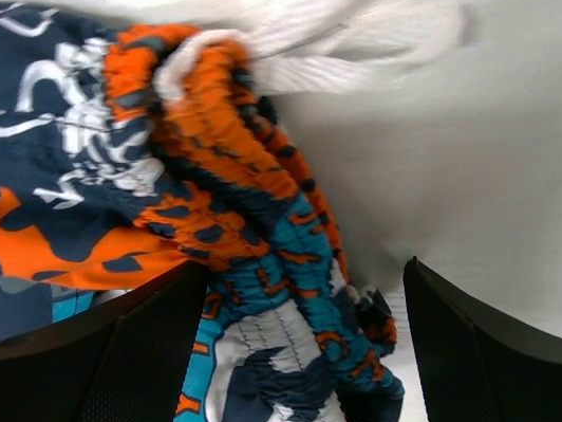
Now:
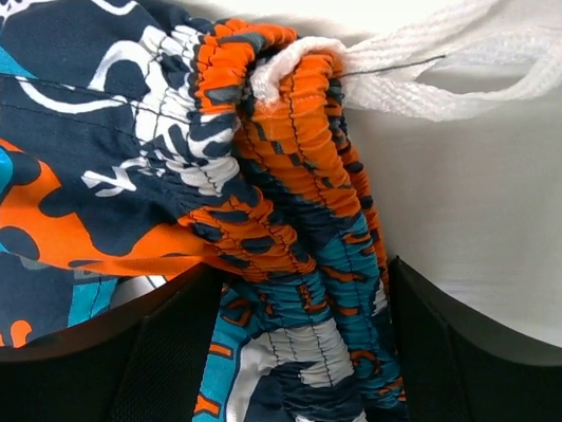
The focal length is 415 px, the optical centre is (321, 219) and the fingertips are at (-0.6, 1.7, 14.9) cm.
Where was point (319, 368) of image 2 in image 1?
[287, 353]
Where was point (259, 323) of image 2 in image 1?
[228, 313]
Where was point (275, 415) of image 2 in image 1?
[252, 404]
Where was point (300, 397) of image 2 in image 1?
[274, 384]
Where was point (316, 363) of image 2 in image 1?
[284, 348]
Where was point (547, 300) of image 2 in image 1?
[518, 280]
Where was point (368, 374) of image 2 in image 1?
[337, 357]
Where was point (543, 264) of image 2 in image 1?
[511, 245]
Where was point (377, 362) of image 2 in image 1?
[343, 342]
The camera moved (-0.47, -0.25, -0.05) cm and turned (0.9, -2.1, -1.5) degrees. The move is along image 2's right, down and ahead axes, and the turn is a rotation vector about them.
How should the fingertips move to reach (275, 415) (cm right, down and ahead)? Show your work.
Same point in image 1: (252, 404)
Lens distortion: small
With the camera's turn undone = (252, 404) rotated by (-0.9, 2.1, 1.5) degrees = (262, 409)
Shift in x = 262 - 275 = -13 px
Pixels from centre = 262 - 321 = -59 px
Depth = (focal length · move right - pixels from centre · move ahead) / shift = (415 · (-0.47) - (-59) · (-0.05)) / (-13) = (-195.05 - 2.95) / (-13) = -198 / (-13) = 15.2 cm
Right of the camera = (x - centre x) · depth / focal length = (275 - 321) · 15.2 / 415 = -1.7 cm
Down from the camera = (y - centre y) · depth / focal length = (415 - 219) · 15.2 / 415 = 7.2 cm
From the fingertips = (right, down, depth) - fingertips = (-1.7, 7.2, 15.2) - (-0.6, 1.7, 14.9) = (-1.1, 5.5, 0.3) cm
Would the fingertips close on that exact spot? no
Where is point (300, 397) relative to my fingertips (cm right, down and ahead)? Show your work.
Same point in image 1: (274, 384)
Lens distortion: small
With the camera's turn undone = (274, 384) rotated by (-0.9, 2.1, 1.5) degrees = (285, 390)
Shift in x = 285 - 300 = -15 px
Pixels from centre = 285 - 321 = -36 px
Depth = (focal length · move right - pixels from centre · move ahead) / shift = (415 · (-0.47) - (-36) · (-0.05)) / (-15) = (-195.05 - 1.8) / (-15) = -196.85 / (-15) = 13.1 cm
Right of the camera = (x - centre x) · depth / focal length = (300 - 321) · 13.1 / 415 = -0.7 cm
Down from the camera = (y - centre y) · depth / focal length = (397 - 219) · 13.1 / 415 = 5.6 cm
From the fingertips = (right, down, depth) - fingertips = (-0.7, 5.6, 13.1) - (-0.6, 1.7, 14.9) = (-0.1, 3.9, -1.8) cm
Would the fingertips close on that exact spot? maybe
